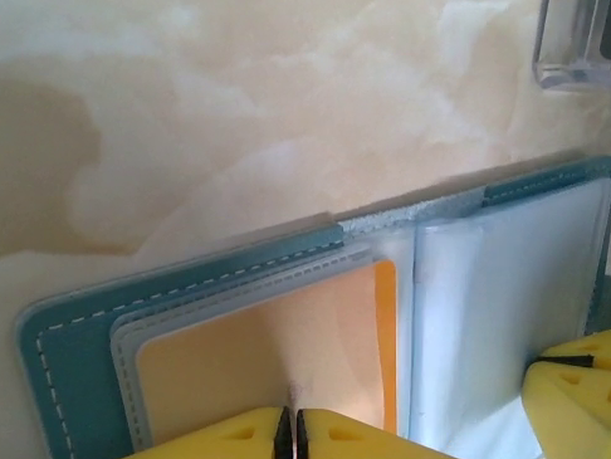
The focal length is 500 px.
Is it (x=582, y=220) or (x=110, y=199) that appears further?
(x=582, y=220)

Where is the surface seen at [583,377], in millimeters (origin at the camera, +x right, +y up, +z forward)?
(72, -39, 129)

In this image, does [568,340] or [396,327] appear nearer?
[396,327]

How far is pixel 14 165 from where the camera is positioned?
0.064 metres

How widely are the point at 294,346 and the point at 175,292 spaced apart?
1.00 inches

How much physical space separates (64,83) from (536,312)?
13.0cm

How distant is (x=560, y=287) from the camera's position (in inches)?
5.71

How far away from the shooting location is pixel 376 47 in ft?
0.307

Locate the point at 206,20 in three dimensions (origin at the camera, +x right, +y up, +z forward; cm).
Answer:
(-1.5, 3.1, 7.4)

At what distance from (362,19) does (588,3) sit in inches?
2.77

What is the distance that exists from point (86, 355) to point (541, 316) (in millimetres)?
123

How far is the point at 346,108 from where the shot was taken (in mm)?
93

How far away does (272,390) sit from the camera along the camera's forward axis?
9.1 cm

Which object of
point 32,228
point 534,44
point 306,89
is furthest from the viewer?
point 534,44

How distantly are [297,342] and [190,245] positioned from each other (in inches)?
1.09

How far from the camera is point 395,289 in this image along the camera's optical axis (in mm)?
104

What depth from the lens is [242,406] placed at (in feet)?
0.289

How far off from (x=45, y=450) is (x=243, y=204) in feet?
0.168

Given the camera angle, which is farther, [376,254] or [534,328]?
[534,328]

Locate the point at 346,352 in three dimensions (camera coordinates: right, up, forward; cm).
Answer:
(0.8, -2.5, 10.0)

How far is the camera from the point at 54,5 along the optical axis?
6.3 cm

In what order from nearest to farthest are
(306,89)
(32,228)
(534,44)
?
1. (32,228)
2. (306,89)
3. (534,44)

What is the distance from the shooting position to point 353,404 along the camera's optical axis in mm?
104
